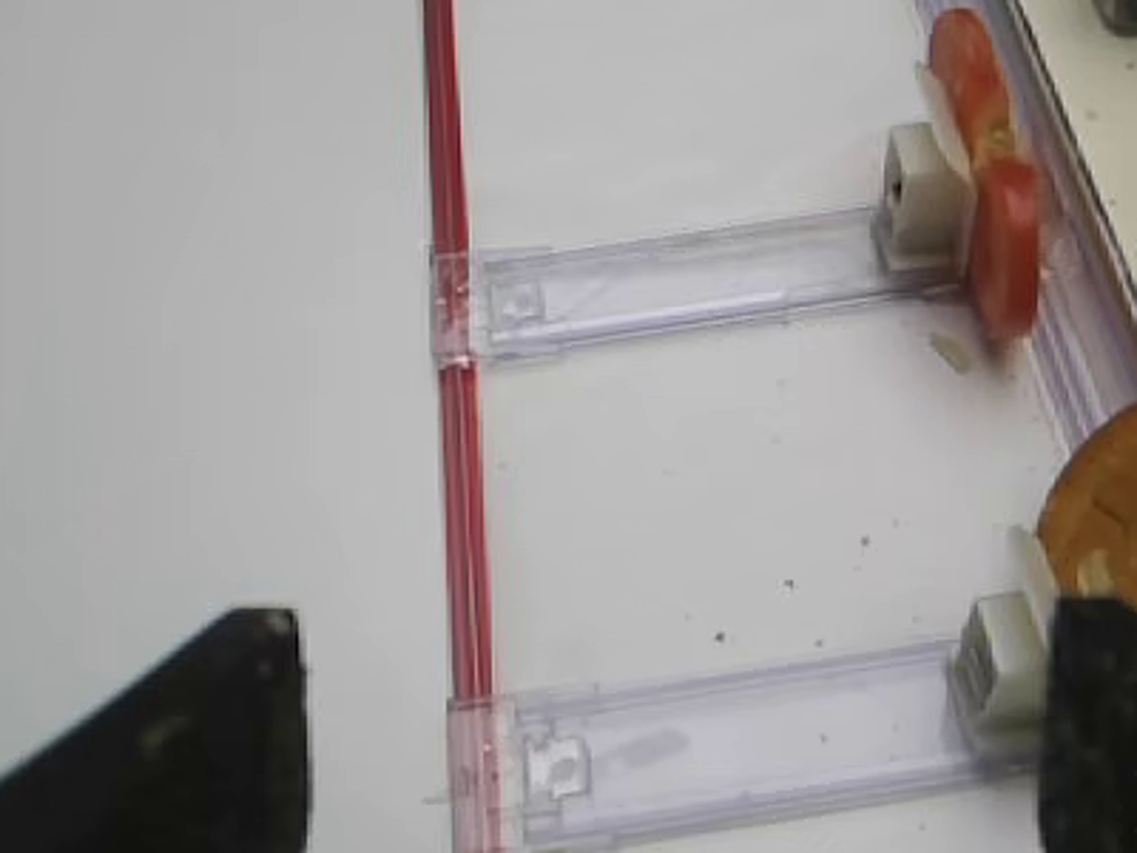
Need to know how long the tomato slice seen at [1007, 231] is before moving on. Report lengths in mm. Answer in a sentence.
The object referred to as the tomato slice seen at [1007, 231] is roughly 46 mm long.
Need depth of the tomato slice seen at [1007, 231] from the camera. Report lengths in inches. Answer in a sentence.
The tomato slice seen at [1007, 231] lies at roughly 13.6 in from the camera.
